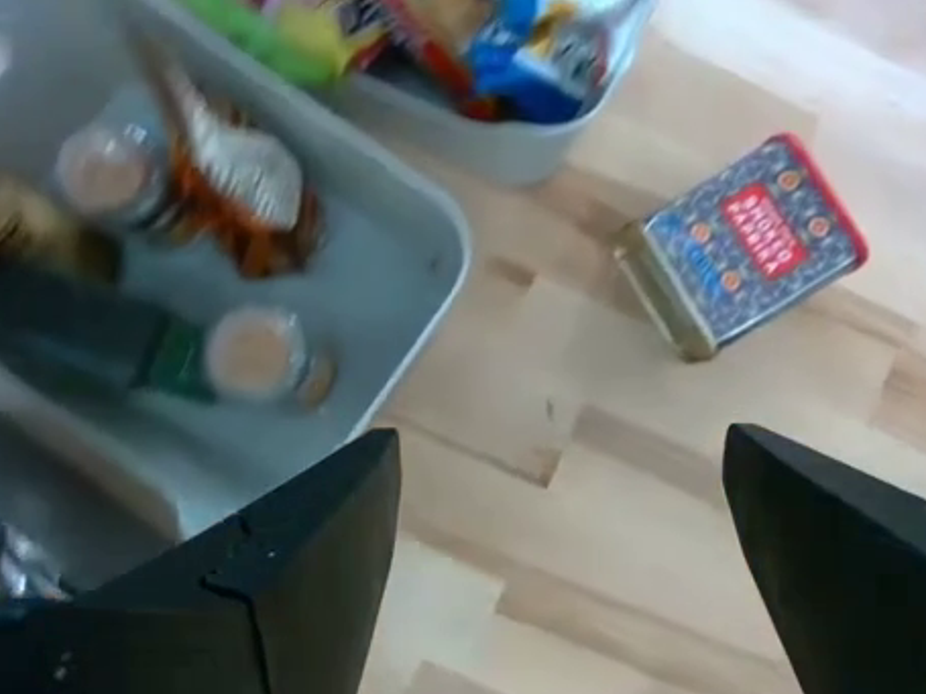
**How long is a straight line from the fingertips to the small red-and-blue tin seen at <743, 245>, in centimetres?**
Something like 19.5 cm.

